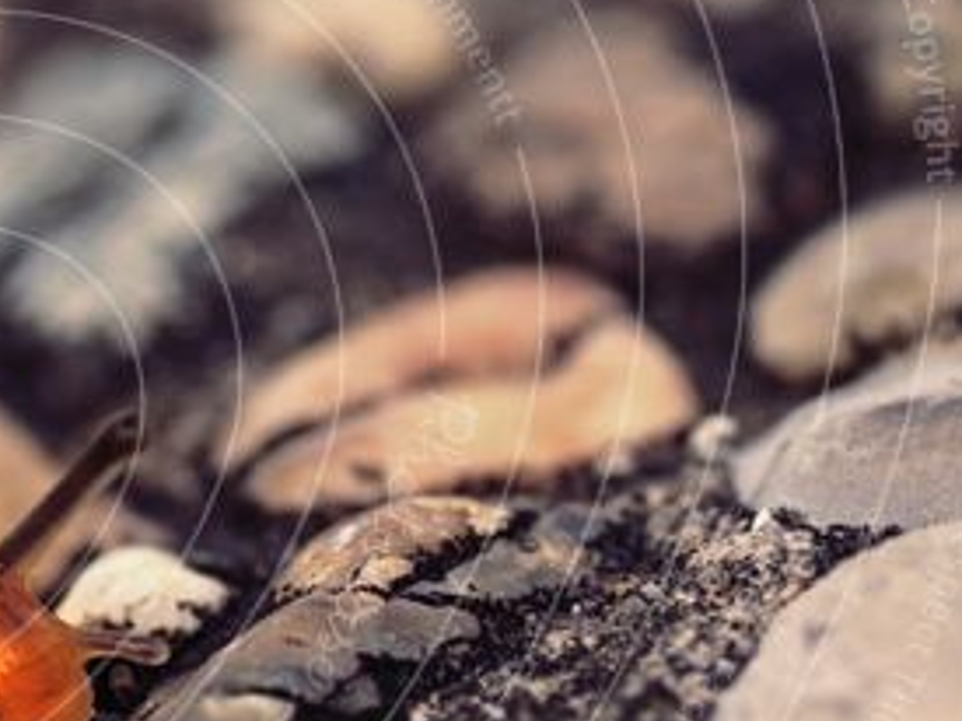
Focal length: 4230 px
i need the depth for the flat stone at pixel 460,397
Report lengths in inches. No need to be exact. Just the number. 5
